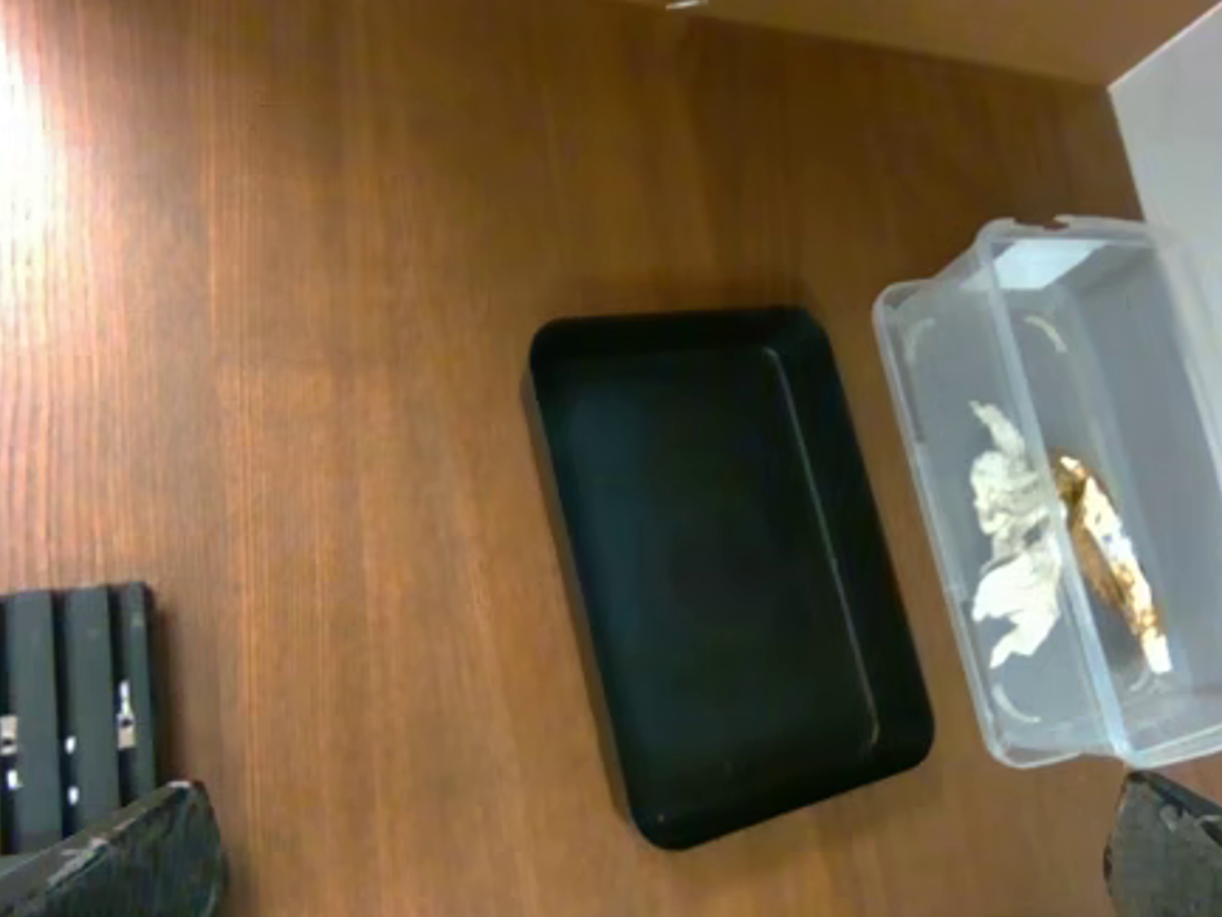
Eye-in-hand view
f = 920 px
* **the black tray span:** 28cm
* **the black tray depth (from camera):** 52cm
